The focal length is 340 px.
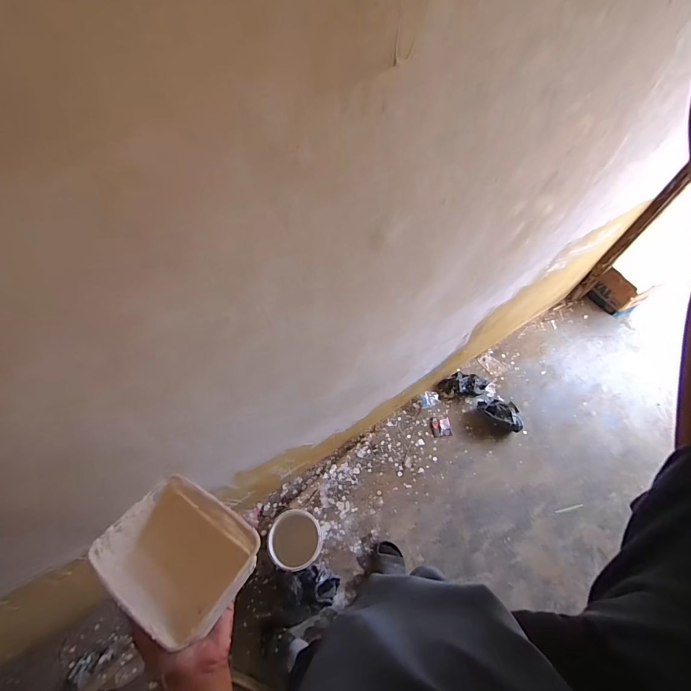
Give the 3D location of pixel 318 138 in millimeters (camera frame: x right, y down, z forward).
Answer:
(-28, -213, 346)

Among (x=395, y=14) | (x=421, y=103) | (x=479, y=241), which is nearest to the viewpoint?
(x=395, y=14)

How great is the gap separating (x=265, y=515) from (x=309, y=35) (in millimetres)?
1378

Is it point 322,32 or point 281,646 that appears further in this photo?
point 281,646

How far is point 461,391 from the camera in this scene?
1.529 m

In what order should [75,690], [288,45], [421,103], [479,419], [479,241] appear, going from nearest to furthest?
1. [288,45]
2. [421,103]
3. [479,241]
4. [75,690]
5. [479,419]

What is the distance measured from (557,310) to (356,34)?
1.891 meters

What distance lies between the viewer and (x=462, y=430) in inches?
58.08

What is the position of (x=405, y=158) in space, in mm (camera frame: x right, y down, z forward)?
(77, -240, 432)

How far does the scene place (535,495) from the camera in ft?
4.423

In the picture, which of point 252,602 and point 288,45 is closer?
point 288,45

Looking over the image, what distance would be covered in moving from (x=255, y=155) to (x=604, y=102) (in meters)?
0.640

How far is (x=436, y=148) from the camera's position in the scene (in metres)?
0.451

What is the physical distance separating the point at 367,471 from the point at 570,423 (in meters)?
0.960

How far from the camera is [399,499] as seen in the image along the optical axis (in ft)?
4.348

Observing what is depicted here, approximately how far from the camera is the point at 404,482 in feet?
4.458

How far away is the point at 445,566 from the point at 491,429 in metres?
0.564

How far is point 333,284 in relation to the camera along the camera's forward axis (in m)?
0.561

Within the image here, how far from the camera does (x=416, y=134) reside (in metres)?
0.413

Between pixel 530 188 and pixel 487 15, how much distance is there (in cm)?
40.0

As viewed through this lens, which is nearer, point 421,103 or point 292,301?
point 421,103

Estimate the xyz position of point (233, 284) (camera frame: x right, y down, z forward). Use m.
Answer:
(-0.147, -0.079, 0.438)

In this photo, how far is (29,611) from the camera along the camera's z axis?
1.039 metres
